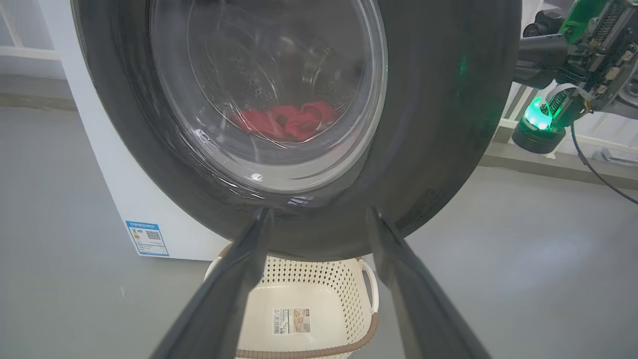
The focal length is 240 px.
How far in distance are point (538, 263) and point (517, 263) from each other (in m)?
0.086

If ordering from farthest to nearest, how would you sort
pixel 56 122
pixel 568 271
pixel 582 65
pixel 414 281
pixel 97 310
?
pixel 56 122
pixel 568 271
pixel 97 310
pixel 582 65
pixel 414 281

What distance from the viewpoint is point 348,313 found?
1.713ft

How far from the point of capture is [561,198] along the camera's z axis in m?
1.178

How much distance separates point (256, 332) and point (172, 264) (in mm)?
279

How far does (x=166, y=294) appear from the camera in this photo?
530 millimetres

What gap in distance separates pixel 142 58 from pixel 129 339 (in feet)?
1.650

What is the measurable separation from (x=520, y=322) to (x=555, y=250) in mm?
444

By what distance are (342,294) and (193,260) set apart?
0.382 meters

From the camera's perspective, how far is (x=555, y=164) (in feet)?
4.367

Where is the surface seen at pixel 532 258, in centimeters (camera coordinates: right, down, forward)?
(73.9, 22.7, 81.3)

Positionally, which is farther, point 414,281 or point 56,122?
point 56,122

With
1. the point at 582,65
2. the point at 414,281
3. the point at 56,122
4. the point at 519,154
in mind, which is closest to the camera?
the point at 414,281

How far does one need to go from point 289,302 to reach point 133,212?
38.4 cm

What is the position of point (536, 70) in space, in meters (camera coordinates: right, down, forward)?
(0.176, -0.100, 0.187)

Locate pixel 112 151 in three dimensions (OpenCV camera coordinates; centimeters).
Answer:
(-35.2, -7.1, 40.0)

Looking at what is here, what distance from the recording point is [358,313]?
1.556 feet

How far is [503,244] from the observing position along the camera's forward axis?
0.854 meters

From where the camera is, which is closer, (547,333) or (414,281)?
(414,281)

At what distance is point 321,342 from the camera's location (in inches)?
19.65

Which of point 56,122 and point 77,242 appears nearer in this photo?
point 77,242

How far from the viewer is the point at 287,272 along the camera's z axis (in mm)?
575

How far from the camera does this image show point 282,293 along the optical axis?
1.874 feet
